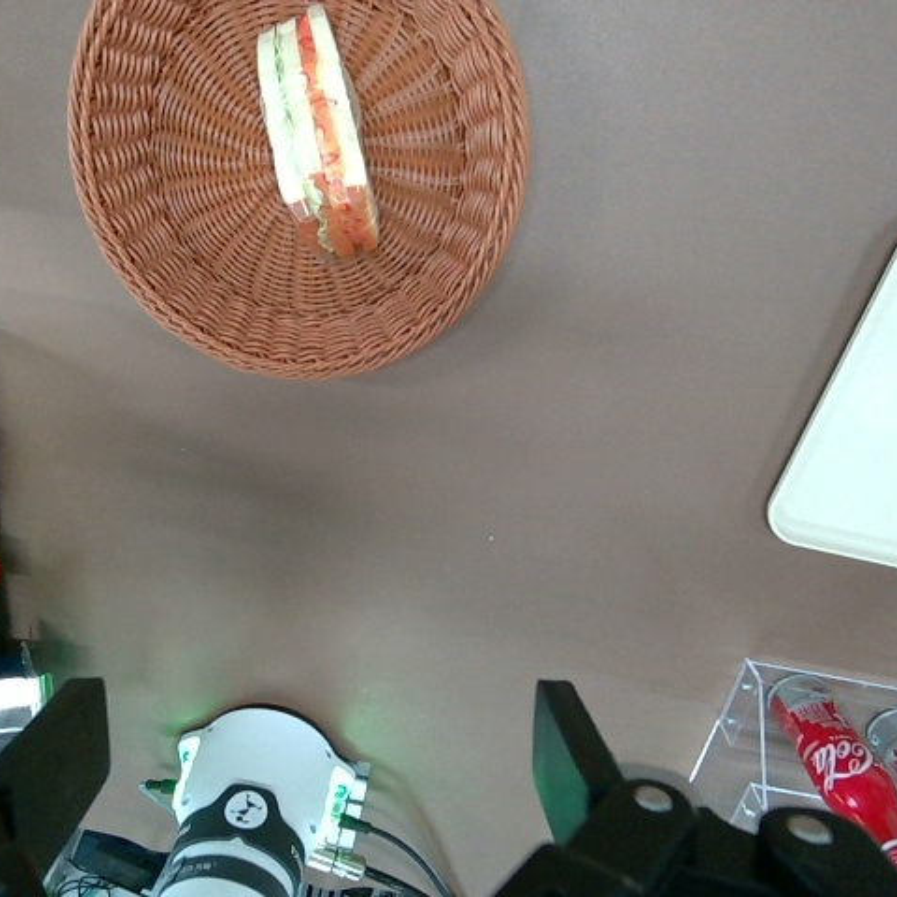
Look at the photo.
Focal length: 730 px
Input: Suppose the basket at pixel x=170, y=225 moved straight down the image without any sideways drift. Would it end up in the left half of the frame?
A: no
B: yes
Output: B
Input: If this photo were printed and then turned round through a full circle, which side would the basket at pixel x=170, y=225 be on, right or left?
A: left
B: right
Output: A
